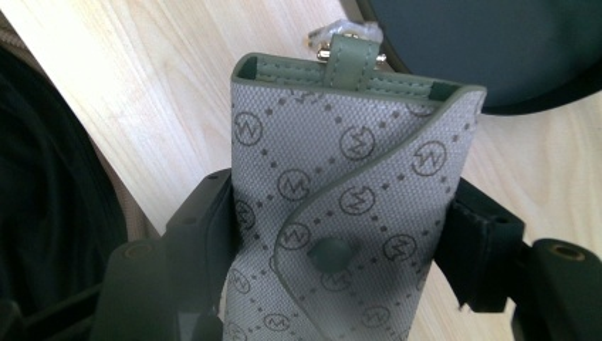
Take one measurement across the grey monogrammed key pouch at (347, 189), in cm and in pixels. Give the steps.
Real size ~ 5.2 cm
Opposite edges: (233, 186), (453, 193)
Apparent size = sqrt((453 - 233)**2 + (193 - 186)**2) = 220 px
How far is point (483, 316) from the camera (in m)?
0.23
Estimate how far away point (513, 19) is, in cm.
16.4
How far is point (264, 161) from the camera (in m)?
0.07
